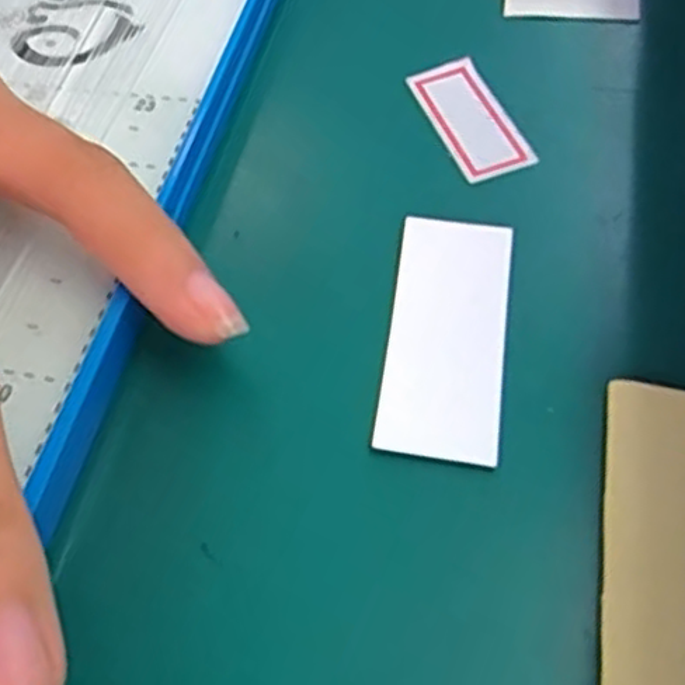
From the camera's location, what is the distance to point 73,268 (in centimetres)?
15.4

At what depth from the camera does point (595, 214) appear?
0.523 feet

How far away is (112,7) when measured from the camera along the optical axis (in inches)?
7.81

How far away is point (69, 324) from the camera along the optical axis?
0.484 feet

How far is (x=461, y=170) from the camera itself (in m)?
0.169

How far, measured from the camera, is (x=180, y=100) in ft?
0.587

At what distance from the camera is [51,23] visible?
7.74 inches

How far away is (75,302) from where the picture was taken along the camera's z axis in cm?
15.0

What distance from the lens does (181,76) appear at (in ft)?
0.585
